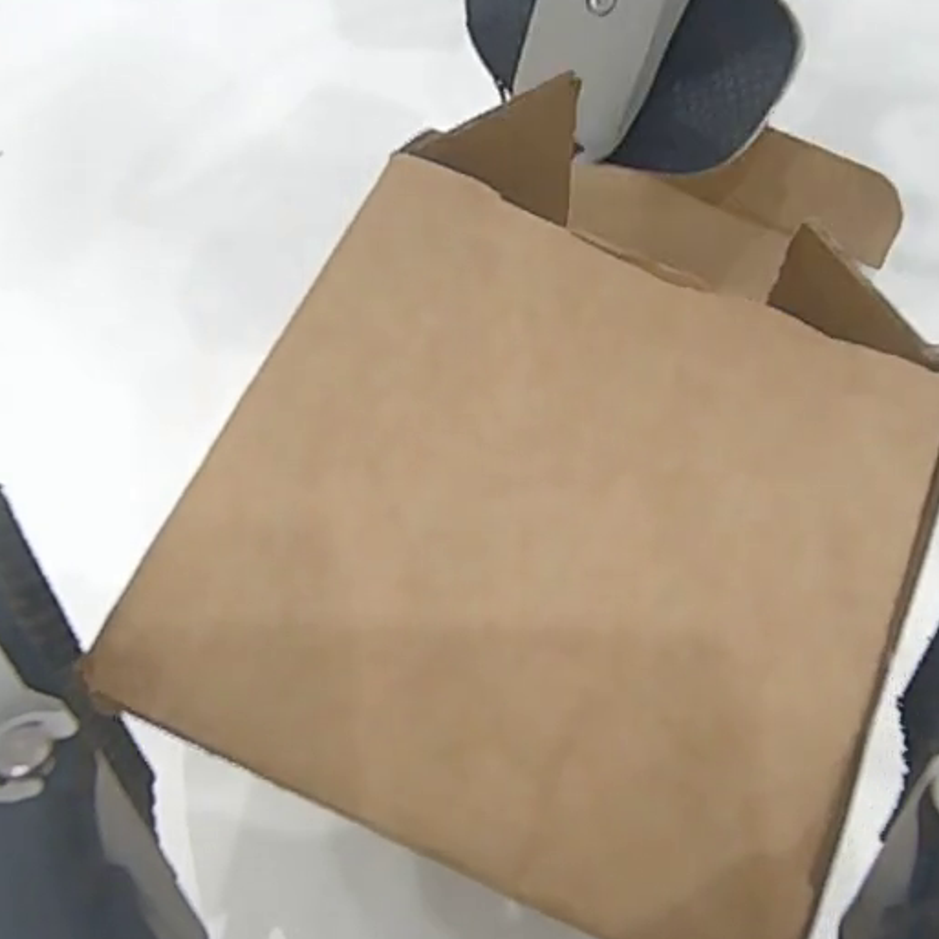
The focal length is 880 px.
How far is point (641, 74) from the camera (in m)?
0.143
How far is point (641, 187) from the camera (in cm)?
21.0
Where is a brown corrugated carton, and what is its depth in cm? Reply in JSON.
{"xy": [540, 559], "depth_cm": 9.6}
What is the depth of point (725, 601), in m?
0.097
